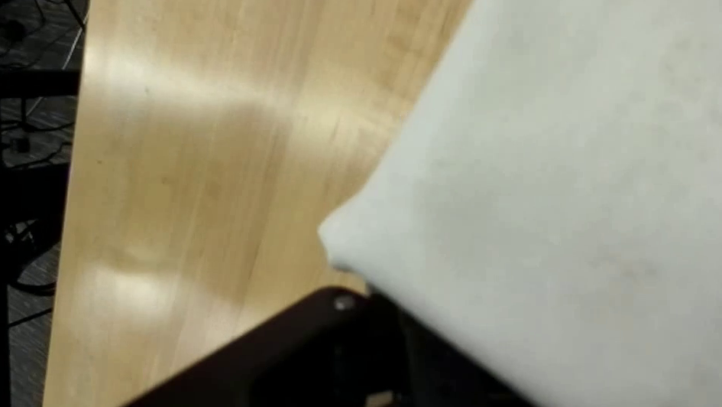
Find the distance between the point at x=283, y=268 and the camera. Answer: 0.225 metres
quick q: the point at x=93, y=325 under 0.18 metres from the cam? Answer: no
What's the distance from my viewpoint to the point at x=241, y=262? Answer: 0.236 metres
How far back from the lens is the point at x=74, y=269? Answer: 0.299 metres
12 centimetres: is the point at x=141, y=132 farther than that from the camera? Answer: yes
